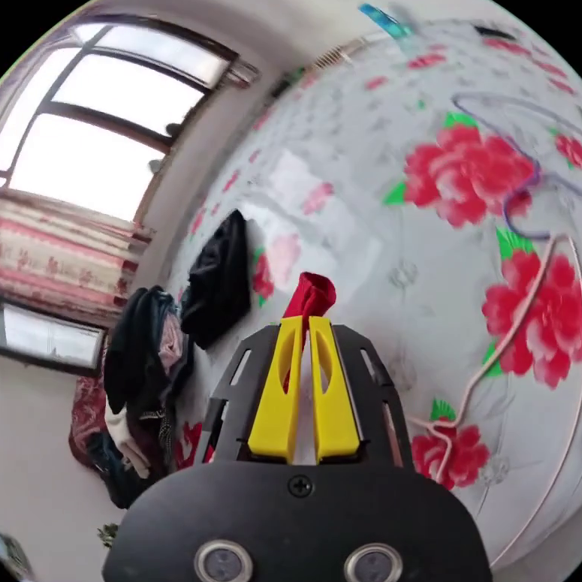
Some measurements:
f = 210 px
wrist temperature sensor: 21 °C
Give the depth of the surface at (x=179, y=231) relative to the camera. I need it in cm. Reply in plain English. 130.9 cm from the camera.
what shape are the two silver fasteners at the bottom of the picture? They're round.
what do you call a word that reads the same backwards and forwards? It's called a palindrome.
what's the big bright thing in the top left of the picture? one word window
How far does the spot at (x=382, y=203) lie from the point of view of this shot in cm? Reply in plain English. About 27.6 cm.
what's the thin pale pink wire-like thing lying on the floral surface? a clothes hanger
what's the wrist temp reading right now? The wrist temperature sensor reads 21 °C.
